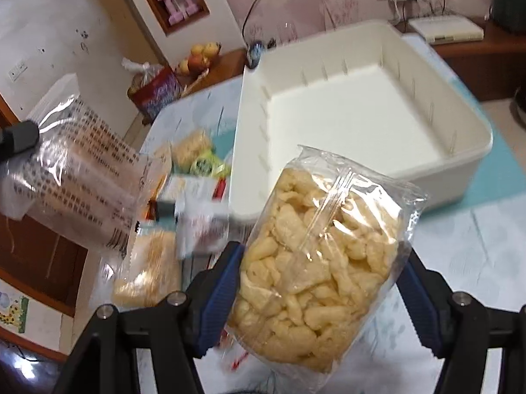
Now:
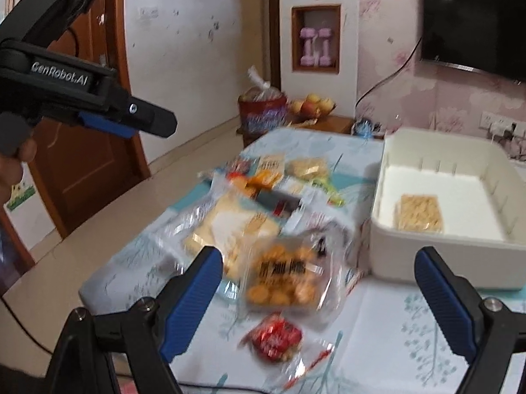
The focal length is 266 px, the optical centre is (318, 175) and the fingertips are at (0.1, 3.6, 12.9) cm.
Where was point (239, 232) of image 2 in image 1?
[145, 265]
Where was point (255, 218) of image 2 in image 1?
[152, 242]
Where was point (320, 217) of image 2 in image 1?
[201, 221]
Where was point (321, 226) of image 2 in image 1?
[206, 230]
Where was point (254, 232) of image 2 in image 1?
[157, 259]
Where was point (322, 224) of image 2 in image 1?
[206, 227]
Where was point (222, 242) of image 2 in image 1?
[139, 281]
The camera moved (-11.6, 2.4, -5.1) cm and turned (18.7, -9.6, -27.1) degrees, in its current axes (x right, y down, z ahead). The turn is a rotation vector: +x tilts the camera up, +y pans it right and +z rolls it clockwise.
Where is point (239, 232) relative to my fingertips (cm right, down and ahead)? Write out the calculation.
Match in image 1: (145, 265)
Lens distortion: too large to triangulate
Depth ≈ 31.3 cm
Right of the camera ≈ -9.8 cm
Down from the camera ≈ 7.1 cm
Offset = (right, down, depth) - fingertips = (-9.8, 7.1, 31.3) - (0.1, 3.6, 12.9) = (-9.9, 3.5, 18.4) cm
If I closed now, would that point be between the fingertips? no
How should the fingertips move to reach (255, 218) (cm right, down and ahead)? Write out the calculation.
Match in image 1: (152, 242)
Lens distortion: too large to triangulate
Depth ≈ 34.1 cm
Right of the camera ≈ -8.3 cm
Down from the camera ≈ 5.7 cm
Offset = (right, down, depth) - fingertips = (-8.3, 5.7, 34.1) - (0.1, 3.6, 12.9) = (-8.4, 2.1, 21.2) cm
If I closed now, would that point be between the fingertips? no
